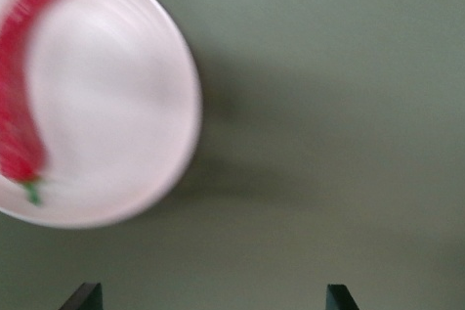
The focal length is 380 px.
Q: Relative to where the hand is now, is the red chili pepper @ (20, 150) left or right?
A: Left
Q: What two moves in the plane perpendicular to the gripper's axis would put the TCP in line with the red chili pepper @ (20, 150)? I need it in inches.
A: 6.1in left, then 2.0in up
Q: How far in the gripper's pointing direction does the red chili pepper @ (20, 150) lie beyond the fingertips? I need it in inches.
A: ~4.8in
